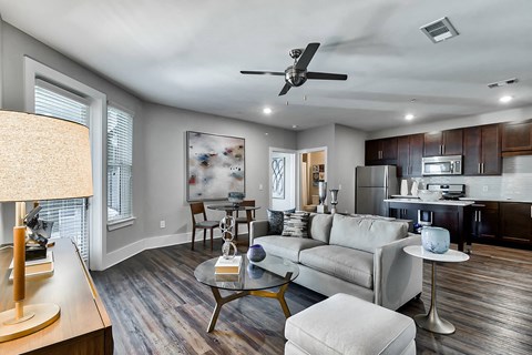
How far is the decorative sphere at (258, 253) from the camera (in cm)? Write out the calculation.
Endpoints: (246, 254), (266, 254)
Actual size: about 18.2 cm
Apparent size = 266 - 246 = 20 px
Focal length: about 260 px
Distance = focal length * actual size / apparent size = 260 * 18.2 / 20 = 236.6 cm
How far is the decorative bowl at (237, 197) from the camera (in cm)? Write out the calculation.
Endpoints: (227, 197), (244, 197)
Actual size: about 29.8 cm
Apparent size = 244 - 227 = 17 px
Distance = focal length * actual size / apparent size = 260 * 29.8 / 17 = 455.8 cm
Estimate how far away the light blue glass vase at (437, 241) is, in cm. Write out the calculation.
Endpoints: (421, 240), (450, 240)
Actual size: about 23.5 cm
Apparent size = 450 - 421 = 29 px
Distance = focal length * actual size / apparent size = 260 * 23.5 / 29 = 210.7 cm
